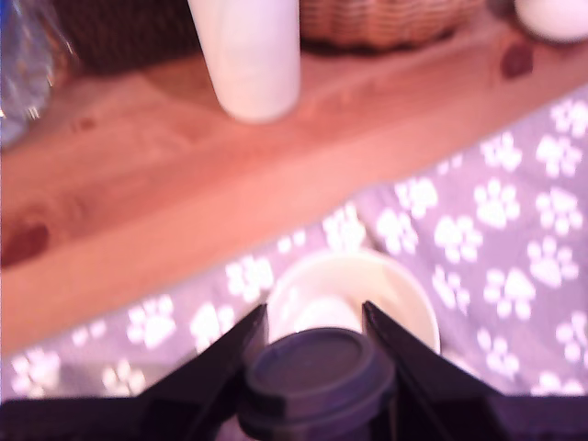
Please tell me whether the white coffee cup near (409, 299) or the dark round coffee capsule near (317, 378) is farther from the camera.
The white coffee cup, I'd say.

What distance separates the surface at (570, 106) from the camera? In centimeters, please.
The depth is 32.6 cm.

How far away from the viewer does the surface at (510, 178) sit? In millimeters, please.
Maybe 303 mm.

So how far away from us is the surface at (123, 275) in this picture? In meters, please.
0.289 m from the camera.

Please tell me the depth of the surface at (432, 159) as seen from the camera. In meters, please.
I'd estimate 0.314 m.

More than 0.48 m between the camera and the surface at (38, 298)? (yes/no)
No.

